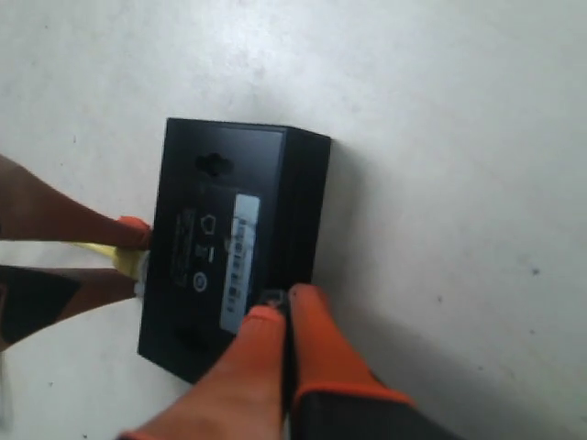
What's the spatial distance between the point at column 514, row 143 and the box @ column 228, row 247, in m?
0.079 metres
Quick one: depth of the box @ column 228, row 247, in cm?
13.1 centimetres
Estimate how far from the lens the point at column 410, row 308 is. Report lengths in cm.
12.1 centimetres
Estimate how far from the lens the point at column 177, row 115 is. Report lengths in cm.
18.5 centimetres
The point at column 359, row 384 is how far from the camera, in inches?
2.9 inches
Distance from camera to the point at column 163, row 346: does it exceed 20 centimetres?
No
